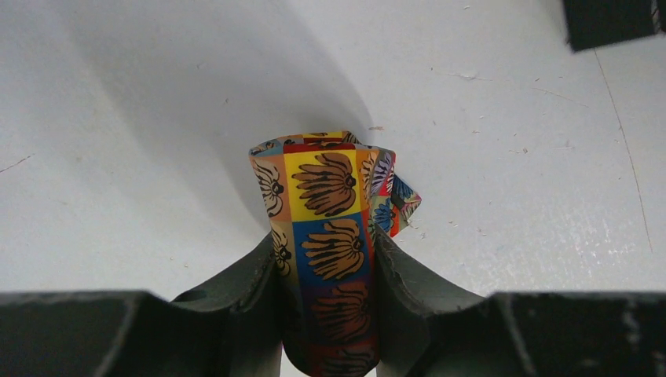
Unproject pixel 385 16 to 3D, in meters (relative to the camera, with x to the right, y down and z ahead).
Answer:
(0.024, -0.083, 0.162)

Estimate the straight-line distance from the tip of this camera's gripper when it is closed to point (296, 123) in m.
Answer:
0.06

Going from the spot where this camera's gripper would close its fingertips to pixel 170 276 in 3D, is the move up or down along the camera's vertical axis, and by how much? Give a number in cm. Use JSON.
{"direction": "down", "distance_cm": 3.0}

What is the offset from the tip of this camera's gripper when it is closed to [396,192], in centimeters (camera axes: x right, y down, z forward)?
(3.4, -1.6, 2.6)

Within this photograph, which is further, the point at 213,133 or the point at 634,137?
the point at 634,137

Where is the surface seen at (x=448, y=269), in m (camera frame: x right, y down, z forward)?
(0.066, 0.047, 0.197)

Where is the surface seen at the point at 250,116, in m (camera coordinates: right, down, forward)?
(-0.042, -0.036, 0.167)

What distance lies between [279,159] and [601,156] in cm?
19.0

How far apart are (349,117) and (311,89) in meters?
0.02

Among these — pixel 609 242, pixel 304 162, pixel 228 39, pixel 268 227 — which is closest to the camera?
pixel 304 162

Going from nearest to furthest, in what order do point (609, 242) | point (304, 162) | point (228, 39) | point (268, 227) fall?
point (304, 162)
point (228, 39)
point (268, 227)
point (609, 242)

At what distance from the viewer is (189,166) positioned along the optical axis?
6.67 inches

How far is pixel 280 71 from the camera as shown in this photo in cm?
16.4

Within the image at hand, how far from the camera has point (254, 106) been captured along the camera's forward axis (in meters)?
0.17

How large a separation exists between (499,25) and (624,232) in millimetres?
147

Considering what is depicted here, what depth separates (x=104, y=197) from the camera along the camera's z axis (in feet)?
0.55

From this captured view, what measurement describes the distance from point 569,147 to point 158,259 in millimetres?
234

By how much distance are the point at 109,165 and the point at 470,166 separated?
18.6 cm

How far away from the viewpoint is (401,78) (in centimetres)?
17.0

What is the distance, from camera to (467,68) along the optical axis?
172mm

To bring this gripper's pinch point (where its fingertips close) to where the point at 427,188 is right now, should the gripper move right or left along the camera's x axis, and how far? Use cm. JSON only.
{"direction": "right", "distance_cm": 5.3}

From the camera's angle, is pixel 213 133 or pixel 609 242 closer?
pixel 213 133

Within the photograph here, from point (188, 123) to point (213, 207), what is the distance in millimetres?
44

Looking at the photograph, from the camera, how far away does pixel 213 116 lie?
6.50 inches

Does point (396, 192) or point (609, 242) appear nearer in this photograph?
point (396, 192)

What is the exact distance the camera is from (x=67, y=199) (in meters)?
0.17

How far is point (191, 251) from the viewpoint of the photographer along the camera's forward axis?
17.9 cm
